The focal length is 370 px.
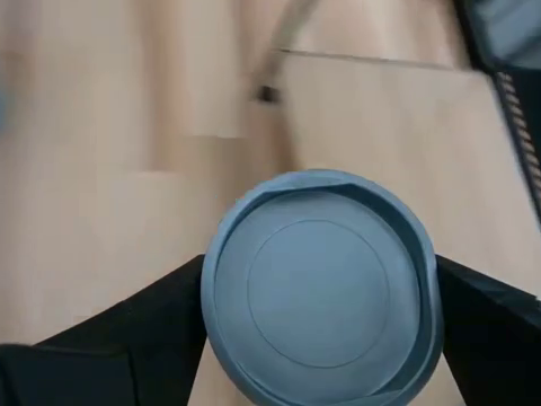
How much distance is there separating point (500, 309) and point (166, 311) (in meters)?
0.066

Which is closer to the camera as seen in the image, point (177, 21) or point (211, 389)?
point (211, 389)

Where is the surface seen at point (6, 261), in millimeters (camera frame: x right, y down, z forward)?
(-142, 31, 202)

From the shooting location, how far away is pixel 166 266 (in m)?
0.227

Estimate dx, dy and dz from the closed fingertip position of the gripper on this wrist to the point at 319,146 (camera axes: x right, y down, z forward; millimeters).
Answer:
(16, -55, 122)

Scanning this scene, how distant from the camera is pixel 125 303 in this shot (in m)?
0.075

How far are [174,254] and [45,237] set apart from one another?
71mm

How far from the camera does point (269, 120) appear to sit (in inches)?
11.06

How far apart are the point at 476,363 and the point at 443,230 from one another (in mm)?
178

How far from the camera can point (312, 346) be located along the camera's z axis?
9.2 centimetres

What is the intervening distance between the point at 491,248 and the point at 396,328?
0.652ft

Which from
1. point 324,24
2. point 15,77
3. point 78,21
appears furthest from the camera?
point 324,24

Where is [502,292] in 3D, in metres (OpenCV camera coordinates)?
(0.050, 0.019, 0.077)

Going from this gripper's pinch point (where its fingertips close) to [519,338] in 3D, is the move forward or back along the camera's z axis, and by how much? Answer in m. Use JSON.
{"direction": "back", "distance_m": 0.043}

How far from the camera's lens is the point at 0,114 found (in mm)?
224

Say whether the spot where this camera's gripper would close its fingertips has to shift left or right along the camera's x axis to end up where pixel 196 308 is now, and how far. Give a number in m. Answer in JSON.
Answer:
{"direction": "left", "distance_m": 0.033}

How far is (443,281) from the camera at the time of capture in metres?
0.091

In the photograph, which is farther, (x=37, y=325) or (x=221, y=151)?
(x=221, y=151)

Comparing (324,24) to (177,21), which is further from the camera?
(324,24)

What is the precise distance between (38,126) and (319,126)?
6.79 inches

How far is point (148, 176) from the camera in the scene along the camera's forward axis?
0.240 m

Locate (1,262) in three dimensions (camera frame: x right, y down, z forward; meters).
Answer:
(-0.144, 0.032, 0.202)

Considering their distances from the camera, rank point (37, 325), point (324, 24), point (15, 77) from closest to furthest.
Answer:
point (37, 325), point (15, 77), point (324, 24)

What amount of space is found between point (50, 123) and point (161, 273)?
115 mm

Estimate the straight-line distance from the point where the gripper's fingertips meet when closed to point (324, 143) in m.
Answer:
0.137

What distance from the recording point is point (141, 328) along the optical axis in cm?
6.5

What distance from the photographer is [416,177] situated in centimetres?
24.7
